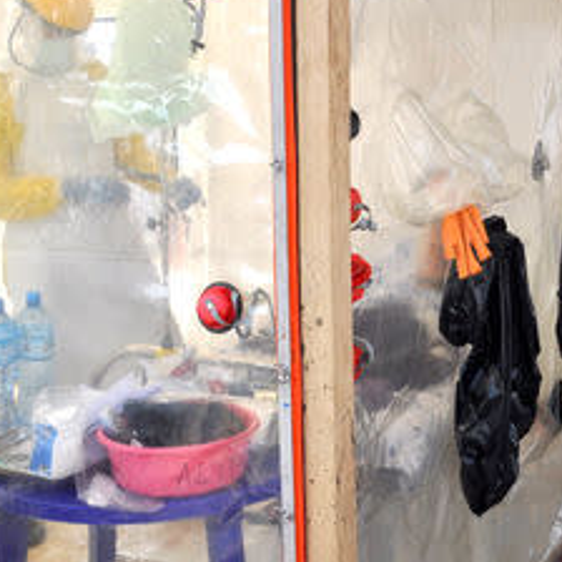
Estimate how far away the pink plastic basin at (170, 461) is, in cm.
164.5
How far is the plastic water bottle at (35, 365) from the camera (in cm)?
163.4
